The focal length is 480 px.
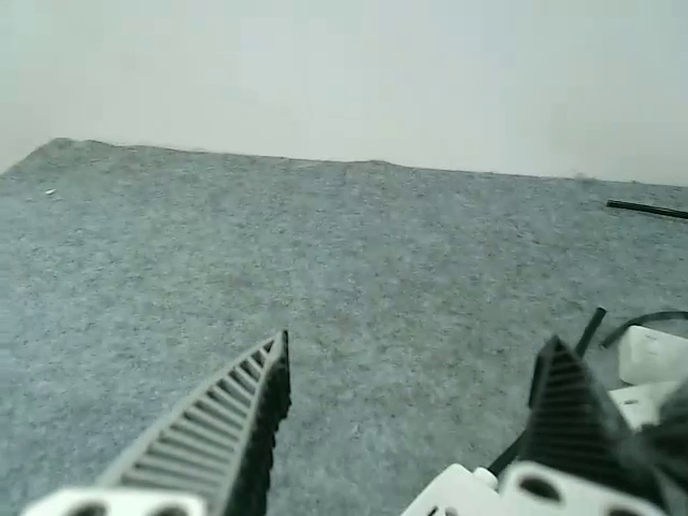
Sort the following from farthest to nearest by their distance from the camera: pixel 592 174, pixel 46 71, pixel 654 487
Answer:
1. pixel 46 71
2. pixel 592 174
3. pixel 654 487

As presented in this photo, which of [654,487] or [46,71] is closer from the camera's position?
[654,487]

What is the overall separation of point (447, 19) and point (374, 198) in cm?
15.3

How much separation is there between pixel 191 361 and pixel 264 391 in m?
0.21

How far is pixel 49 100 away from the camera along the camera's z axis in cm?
50.9

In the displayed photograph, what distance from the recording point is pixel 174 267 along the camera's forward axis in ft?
1.19

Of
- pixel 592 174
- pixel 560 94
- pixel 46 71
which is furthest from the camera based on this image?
pixel 46 71

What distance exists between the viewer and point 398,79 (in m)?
0.42

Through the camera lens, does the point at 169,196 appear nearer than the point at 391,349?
No

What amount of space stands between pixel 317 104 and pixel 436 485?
1.141ft

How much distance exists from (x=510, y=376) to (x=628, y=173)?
0.27 metres

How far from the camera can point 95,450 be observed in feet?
0.81

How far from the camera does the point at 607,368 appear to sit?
0.28 metres

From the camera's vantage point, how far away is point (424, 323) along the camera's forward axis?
31.0cm

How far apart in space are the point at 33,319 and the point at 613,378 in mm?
361

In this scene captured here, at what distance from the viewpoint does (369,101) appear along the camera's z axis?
0.44 meters

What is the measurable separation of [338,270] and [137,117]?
0.977 ft

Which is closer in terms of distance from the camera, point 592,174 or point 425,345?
point 425,345

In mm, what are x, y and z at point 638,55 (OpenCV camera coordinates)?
(228, -156, 374)

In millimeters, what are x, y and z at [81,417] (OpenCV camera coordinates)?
(-141, 86, 264)

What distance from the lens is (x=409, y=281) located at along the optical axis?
341 mm

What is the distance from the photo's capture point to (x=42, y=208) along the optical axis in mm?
433

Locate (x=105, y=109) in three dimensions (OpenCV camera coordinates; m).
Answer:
(-0.243, -0.154, 0.502)
